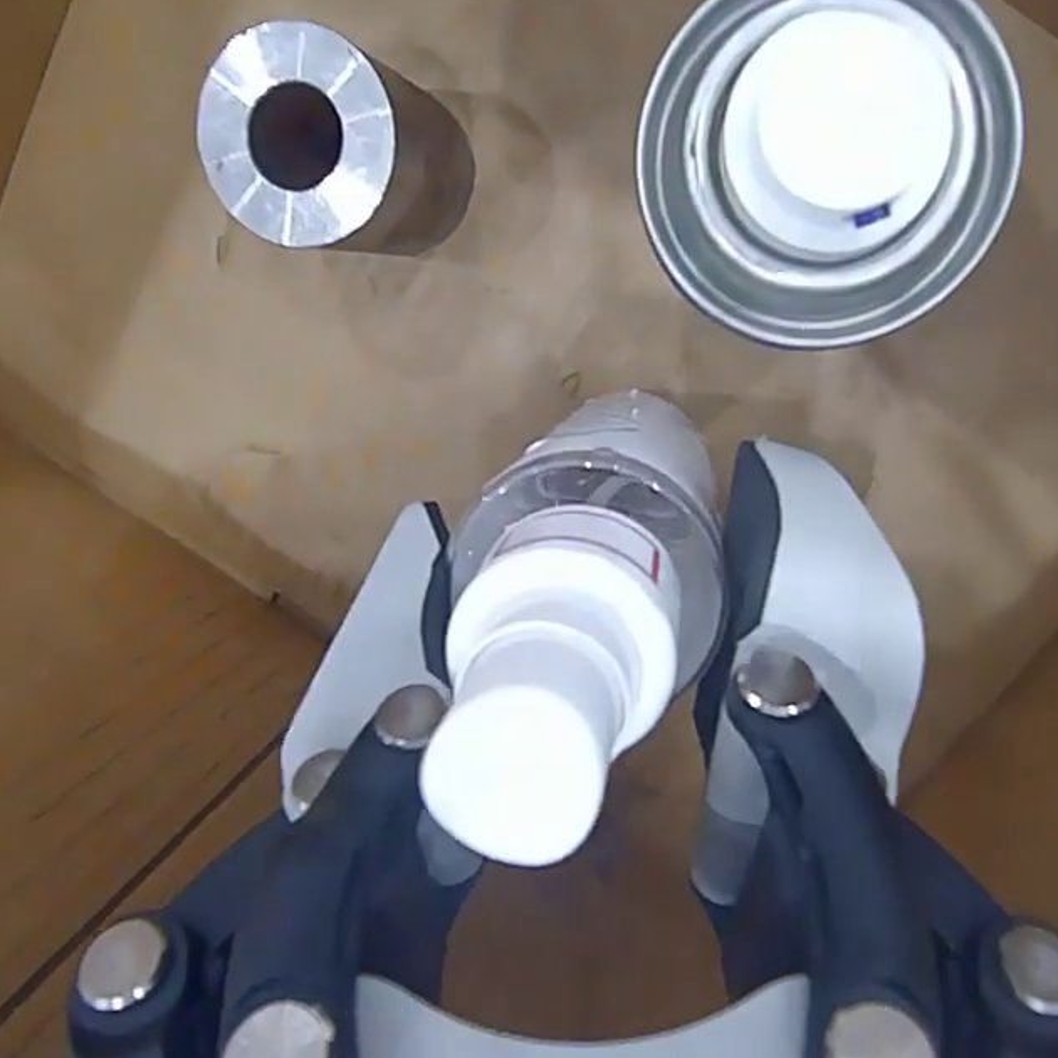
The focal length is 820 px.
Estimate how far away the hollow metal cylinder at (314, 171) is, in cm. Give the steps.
True size ≈ 3.8 cm
Opposite edges: (267, 241), (387, 67)
Apparent size = √((387 - 267)² + (241 - 67)²) = 211 px
Depth = focal length · true size / apparent size = 820 · 3.8 / 211 = 14.8 cm
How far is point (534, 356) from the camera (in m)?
0.200
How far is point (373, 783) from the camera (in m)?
0.080
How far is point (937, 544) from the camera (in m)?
0.197
